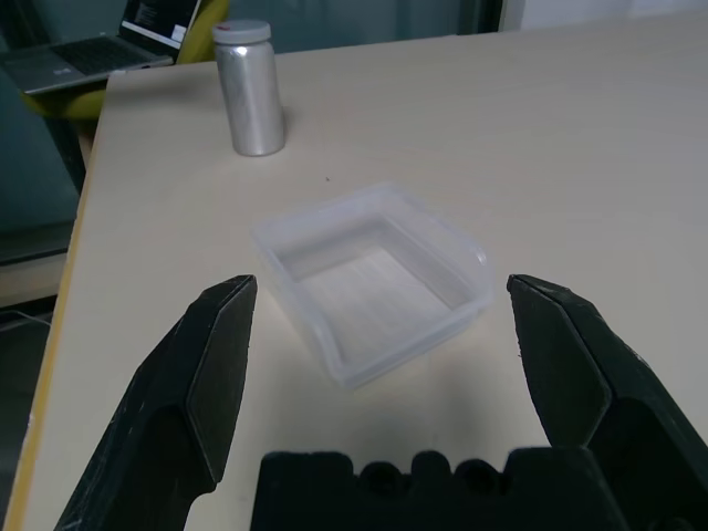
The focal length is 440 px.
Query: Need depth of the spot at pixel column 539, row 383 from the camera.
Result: 10.5 cm
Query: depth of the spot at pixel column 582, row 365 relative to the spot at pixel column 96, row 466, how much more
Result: 2.3 cm
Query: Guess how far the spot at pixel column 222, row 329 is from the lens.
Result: 9.4 cm
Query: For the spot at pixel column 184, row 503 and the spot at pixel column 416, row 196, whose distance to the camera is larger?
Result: the spot at pixel column 416, row 196
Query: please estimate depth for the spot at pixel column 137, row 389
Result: 7.4 cm
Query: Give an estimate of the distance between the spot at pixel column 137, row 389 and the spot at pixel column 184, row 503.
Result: 2.3 cm
